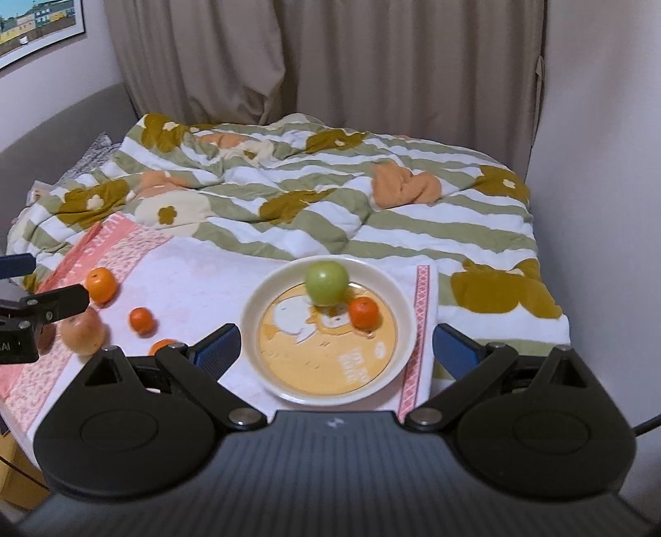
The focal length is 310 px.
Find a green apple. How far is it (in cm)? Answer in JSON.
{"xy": [326, 278], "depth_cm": 36.0}
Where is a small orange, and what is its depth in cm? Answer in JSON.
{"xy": [99, 282], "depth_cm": 37.6}
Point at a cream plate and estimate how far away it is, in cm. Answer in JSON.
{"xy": [290, 274], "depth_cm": 40.0}
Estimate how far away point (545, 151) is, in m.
0.918
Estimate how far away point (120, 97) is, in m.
1.307
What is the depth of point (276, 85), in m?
1.191
